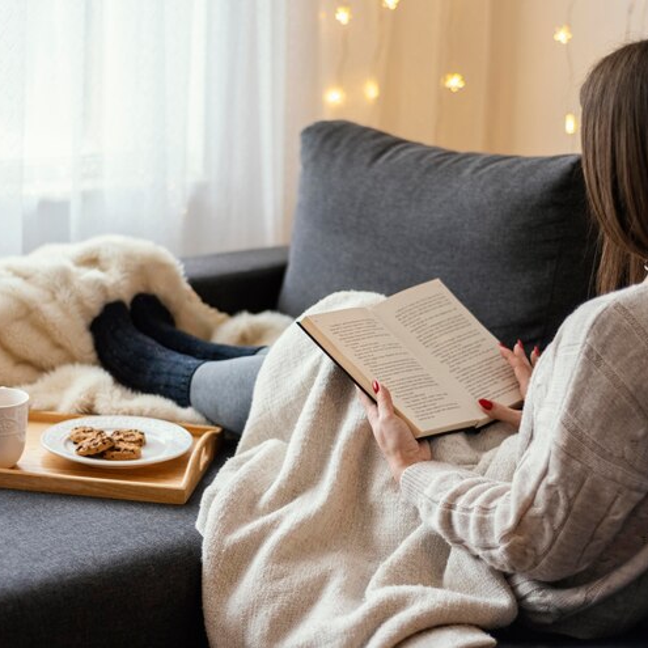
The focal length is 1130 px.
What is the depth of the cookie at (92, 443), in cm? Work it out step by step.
Endpoints: (76, 443), (114, 443)
Real size ≈ 5.8 cm
Size in the image = 114 - 76 = 38 px
Depth = focal length * real size / size in the image = 1130 * 5.8 / 38 = 172.5 cm
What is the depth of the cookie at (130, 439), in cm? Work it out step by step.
Endpoints: (111, 433), (145, 439)
Real size ≈ 5.4 cm
Size in the image = sqrt((145 - 111)^2 + (439 - 433)^2) = 35 px
Depth = focal length * real size / size in the image = 1130 * 5.4 / 35 = 174.3 cm
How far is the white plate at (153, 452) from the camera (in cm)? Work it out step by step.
Endpoints: (41, 441), (194, 441)
Real size ≈ 24.1 cm
Size in the image = 194 - 41 = 153 px
Depth = focal length * real size / size in the image = 1130 * 24.1 / 153 = 178.0 cm
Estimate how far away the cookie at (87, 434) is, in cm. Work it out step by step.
Endpoints: (70, 440), (100, 429)
Real size ≈ 4.9 cm
Size in the image = sqrt((100 - 70)^2 + (440 - 429)^2) = 32 px
Depth = focal length * real size / size in the image = 1130 * 4.9 / 32 = 173.0 cm
